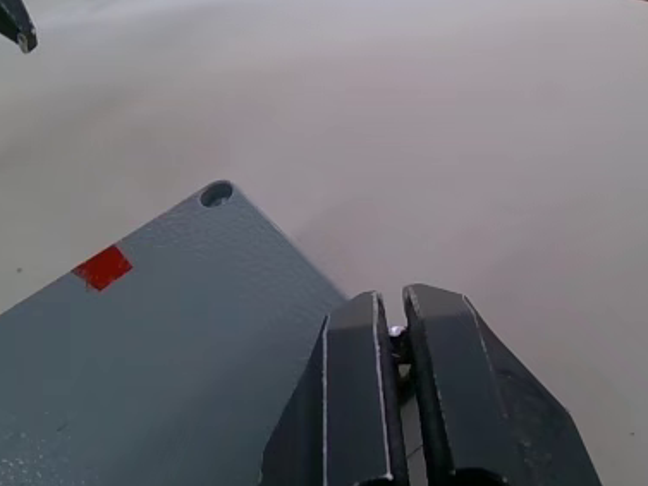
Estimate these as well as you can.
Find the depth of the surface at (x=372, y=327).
9.0 centimeters.
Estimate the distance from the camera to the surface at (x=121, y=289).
12.4 centimeters.
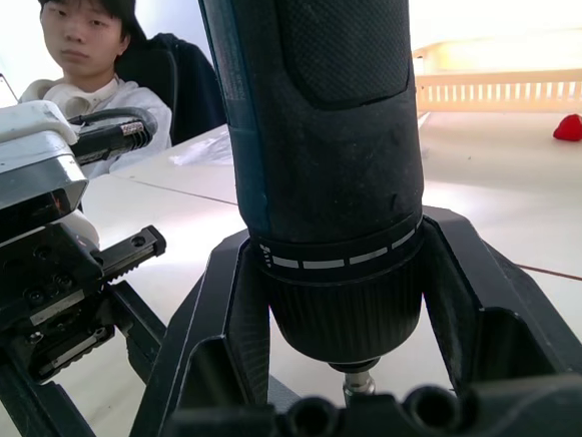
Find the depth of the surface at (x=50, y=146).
10.7 centimeters.
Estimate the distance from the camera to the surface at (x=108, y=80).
103.9 centimeters.
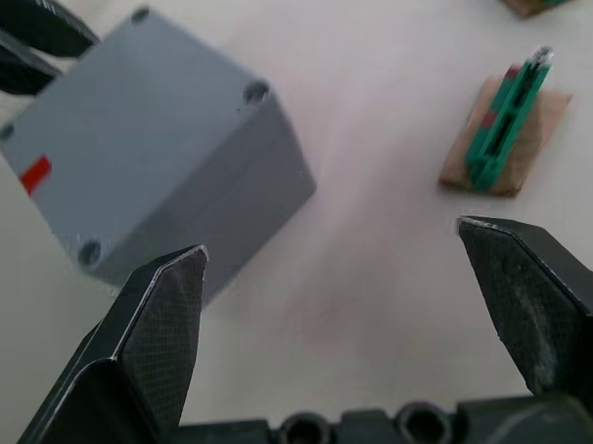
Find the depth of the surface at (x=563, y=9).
15.3 centimeters.
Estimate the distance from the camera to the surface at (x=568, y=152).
13.0 centimeters.
